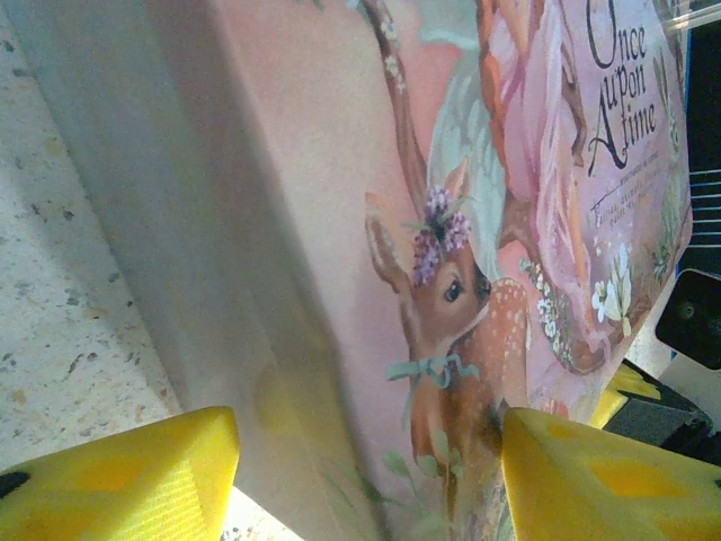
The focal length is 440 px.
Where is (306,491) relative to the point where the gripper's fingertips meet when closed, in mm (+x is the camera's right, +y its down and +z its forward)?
(-12, 10, -6)

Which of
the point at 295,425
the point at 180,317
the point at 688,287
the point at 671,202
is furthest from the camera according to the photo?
the point at 688,287

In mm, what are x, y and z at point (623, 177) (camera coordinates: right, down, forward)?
(87, -31, 144)

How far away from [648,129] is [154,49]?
0.172 m

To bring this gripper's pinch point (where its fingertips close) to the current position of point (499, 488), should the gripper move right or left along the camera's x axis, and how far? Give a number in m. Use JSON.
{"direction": "right", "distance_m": 0.029}

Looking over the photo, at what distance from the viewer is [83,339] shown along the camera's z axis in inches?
4.44

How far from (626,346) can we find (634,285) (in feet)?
0.071

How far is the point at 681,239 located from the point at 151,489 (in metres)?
0.228

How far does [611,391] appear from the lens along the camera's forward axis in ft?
0.583

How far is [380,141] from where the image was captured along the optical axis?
66mm

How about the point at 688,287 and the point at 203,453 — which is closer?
the point at 203,453

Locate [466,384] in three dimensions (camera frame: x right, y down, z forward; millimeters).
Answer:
(20, 22, 83)

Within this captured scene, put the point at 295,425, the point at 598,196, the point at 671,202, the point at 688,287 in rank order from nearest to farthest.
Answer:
the point at 295,425
the point at 598,196
the point at 671,202
the point at 688,287

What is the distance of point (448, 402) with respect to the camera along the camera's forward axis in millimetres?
79

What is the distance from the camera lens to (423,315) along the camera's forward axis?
7.3 centimetres

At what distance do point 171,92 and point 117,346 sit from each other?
0.081 meters

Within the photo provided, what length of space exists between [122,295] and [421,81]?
9.7cm

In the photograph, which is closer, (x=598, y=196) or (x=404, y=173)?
(x=404, y=173)

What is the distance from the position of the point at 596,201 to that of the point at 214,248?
0.109m

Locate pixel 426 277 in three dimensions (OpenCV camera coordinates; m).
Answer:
(0.011, 0.001, 0.074)

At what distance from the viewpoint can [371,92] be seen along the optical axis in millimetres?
64

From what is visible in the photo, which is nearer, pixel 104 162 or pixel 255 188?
pixel 255 188

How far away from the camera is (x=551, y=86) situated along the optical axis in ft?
0.342

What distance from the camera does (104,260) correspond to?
11.6 cm

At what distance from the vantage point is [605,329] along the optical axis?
0.134 metres

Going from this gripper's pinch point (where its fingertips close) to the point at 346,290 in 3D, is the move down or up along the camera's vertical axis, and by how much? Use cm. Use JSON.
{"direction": "up", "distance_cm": 3.1}

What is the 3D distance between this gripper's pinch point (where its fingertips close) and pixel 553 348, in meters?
0.052
